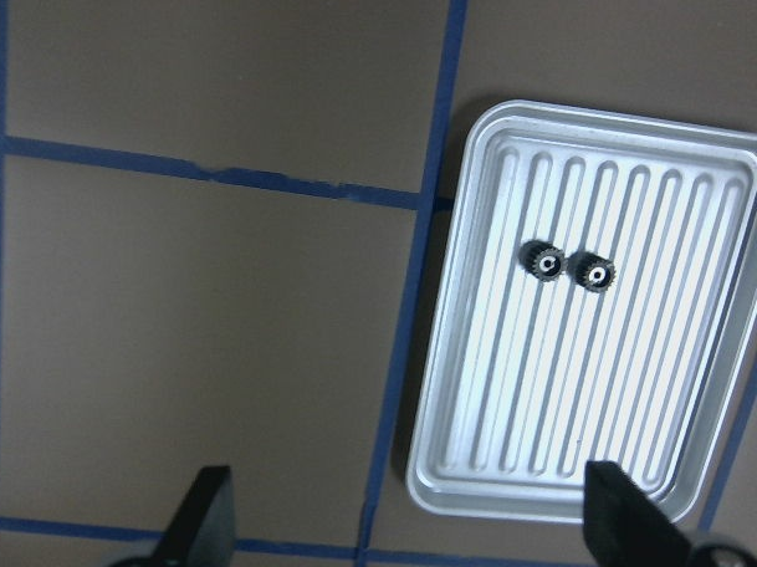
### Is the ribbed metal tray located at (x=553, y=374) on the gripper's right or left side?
right

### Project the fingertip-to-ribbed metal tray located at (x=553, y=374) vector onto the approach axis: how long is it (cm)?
20.1

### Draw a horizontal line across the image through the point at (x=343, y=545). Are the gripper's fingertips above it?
yes

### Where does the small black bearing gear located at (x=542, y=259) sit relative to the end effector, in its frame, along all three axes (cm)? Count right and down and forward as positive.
[9.3, -4.7, 18.0]

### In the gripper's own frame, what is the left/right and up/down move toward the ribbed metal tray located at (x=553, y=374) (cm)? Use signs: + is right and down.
[10.8, 2.8]

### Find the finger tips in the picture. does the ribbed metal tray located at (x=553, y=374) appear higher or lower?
higher

